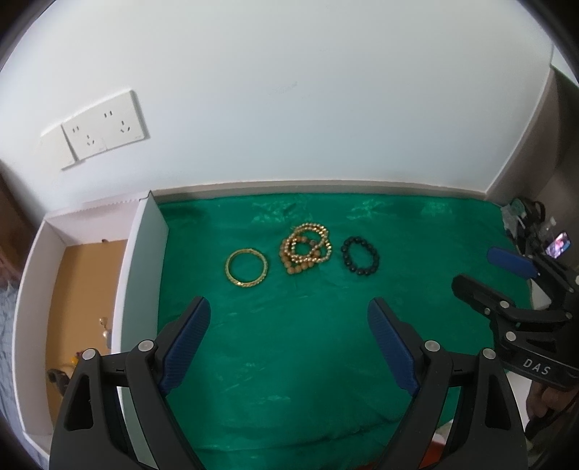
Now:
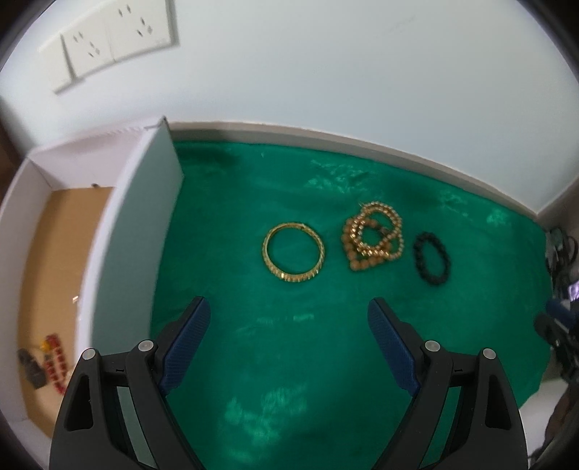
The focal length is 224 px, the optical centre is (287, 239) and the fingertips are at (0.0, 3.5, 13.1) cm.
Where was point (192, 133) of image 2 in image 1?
[169, 196]
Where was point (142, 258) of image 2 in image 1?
[148, 283]
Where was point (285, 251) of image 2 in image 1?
[240, 268]
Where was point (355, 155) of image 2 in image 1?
[284, 192]
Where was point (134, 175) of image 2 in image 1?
[138, 230]
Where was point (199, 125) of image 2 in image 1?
[172, 191]
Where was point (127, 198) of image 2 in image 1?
[136, 245]
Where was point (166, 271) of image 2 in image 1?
[164, 293]
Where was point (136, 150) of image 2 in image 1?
[137, 214]
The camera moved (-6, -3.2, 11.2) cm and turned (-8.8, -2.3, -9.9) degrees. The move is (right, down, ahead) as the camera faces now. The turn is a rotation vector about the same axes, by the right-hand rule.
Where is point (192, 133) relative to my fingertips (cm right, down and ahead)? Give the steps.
Same point in image 1: (169, 196)
Lens distortion: too large to triangulate
Estimated depth ~ 25.4 cm
Right of the camera ~ -12.7 cm
Down from the camera ~ -14.2 cm
Offset = (right, down, depth) - fingertips = (-12.7, -14.2, 25.4) - (0.0, 3.5, 13.1) = (-12.7, -17.7, 12.3) cm
Would the fingertips close on that exact spot? no
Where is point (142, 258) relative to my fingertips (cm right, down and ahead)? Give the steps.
Same point in image 1: (148, 283)
Lens distortion: large, but it has little effect on this depth
Corrected for the turn = (148, 283) rotated by (8.8, 2.3, 9.9) degrees = (159, 225)
Parallax in y = 225 - 258 = -33 px
Pixels from centre = 225 - 239 = -14 px
Depth = (focal length * move down - pixels from centre * move ahead) / parallax = (224 * (-3.2) - (-14) * 11.2) / (-33) = (-716.8 - (-156.8)) / (-33) = -560 / (-33) = 17.0 cm
Right of the camera ~ -13.0 cm
Down from the camera ~ 1.6 cm
Offset = (right, down, depth) - fingertips = (-13.0, 1.6, 17.0) - (0.0, 3.5, 13.1) = (-13.0, -1.9, 3.9) cm
Would the fingertips close on that exact spot? no
